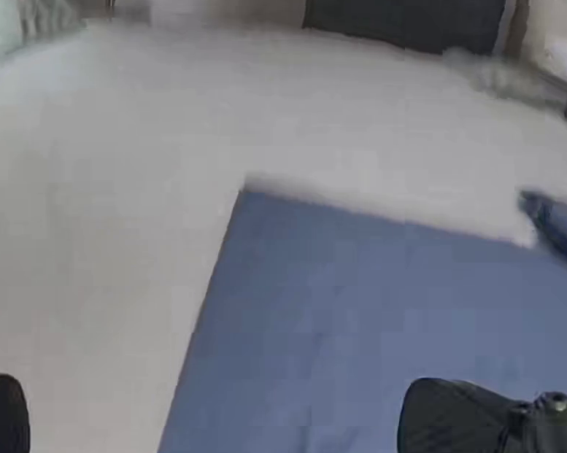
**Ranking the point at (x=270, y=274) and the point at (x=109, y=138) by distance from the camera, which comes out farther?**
the point at (x=109, y=138)

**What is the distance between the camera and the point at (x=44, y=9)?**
81.3cm

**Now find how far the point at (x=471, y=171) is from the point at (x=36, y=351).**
61.9cm

